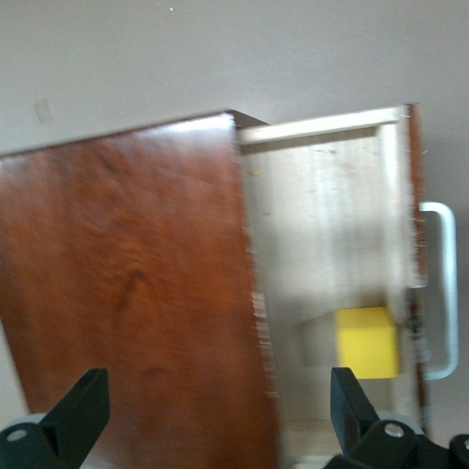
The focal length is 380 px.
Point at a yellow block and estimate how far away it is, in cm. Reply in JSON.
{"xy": [368, 349], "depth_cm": 33.1}
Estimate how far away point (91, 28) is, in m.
0.490
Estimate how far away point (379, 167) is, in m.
0.342
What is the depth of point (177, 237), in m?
0.302
